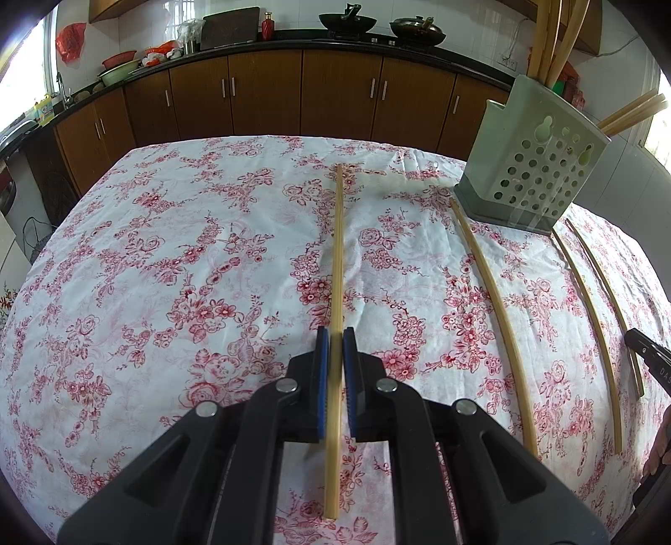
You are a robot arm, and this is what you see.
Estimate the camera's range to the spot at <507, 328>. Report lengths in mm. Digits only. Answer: 137
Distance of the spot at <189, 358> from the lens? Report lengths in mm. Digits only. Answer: 115
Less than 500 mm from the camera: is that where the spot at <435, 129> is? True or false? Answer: False
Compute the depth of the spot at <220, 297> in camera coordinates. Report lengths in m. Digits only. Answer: 0.140
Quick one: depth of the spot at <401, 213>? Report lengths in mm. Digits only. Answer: 204
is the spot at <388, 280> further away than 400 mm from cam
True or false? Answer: False
